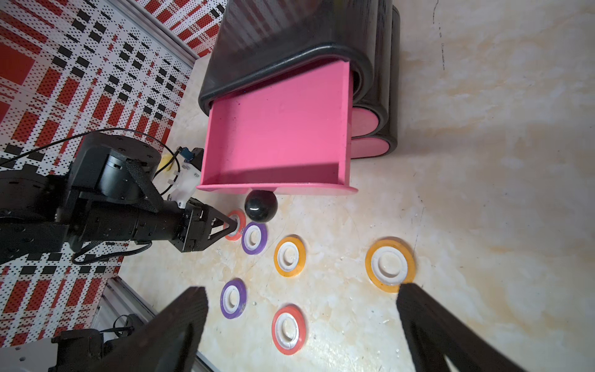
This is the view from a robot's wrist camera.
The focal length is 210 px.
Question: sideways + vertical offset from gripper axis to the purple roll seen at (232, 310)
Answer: Left by 4.5 inches, down by 9.9 inches.

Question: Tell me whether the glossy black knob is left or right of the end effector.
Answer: Left.

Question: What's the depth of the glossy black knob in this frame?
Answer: 7.5 inches.

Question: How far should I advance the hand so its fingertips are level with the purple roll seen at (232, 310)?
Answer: 6.4 inches.

